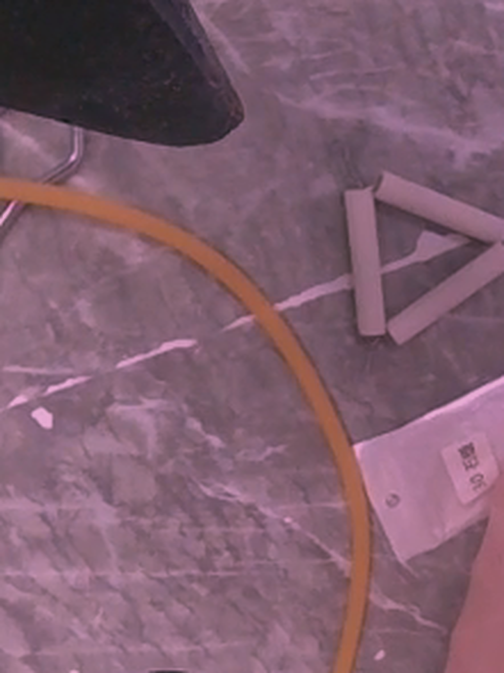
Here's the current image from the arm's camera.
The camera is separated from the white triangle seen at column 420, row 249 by 38.5 cm.
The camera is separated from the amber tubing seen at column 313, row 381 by 38.5 cm.
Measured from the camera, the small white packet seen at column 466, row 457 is 40.1 cm away.
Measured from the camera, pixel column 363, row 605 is 41.0 cm away.
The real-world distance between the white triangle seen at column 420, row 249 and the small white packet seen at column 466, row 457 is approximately 8.8 cm.
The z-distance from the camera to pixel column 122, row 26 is 11.3 cm.
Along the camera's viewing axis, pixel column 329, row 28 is 36.3 cm out.
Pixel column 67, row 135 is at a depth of 35.8 cm.
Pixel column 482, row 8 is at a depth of 37.0 cm.
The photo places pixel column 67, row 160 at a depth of 35.5 cm.
